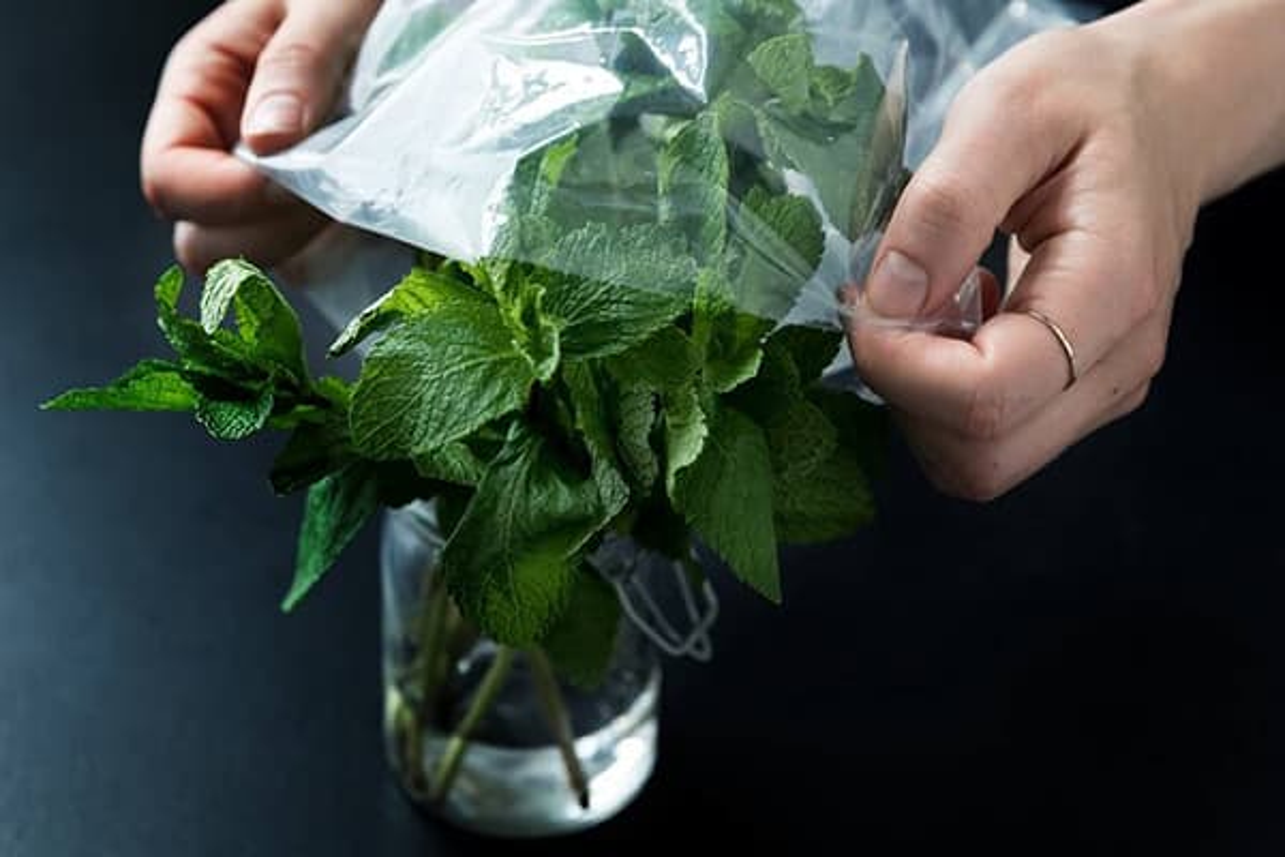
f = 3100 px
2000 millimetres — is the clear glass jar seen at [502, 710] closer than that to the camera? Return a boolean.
True

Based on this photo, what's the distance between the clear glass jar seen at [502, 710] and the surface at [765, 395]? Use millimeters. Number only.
172

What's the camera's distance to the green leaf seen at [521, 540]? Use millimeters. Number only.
789

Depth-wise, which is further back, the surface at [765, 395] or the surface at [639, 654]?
surface at [639, 654]

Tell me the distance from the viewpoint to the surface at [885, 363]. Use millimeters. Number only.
828

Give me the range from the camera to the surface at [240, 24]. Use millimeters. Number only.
1023

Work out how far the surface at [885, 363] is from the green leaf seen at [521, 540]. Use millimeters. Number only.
113

